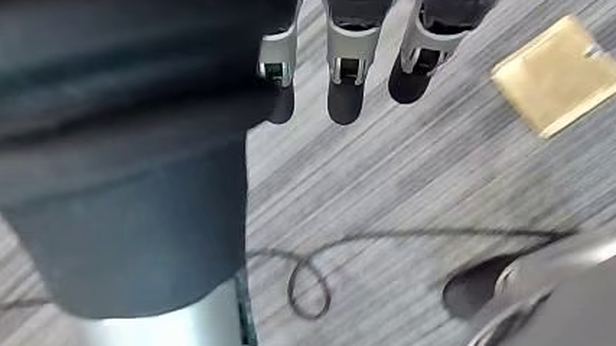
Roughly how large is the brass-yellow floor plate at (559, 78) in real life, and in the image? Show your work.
Physical size ~ 10.9 cm
Edge pixels: (532, 40), (585, 114)
Apparent size = sqrt((585 - 532)**2 + (114 - 40)**2) = 91 px
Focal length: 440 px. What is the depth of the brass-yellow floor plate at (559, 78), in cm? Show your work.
Distance from the camera = focal length * physical size / apparent size = 440 * 10.9 / 91 = 52.7 cm
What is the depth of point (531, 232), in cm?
51.8
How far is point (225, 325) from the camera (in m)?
0.072
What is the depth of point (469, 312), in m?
0.518
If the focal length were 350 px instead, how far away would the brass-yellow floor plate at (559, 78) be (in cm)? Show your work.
Distance from the camera = focal length * physical size / apparent size = 350 * 10.9 / 91 = 41.9 cm
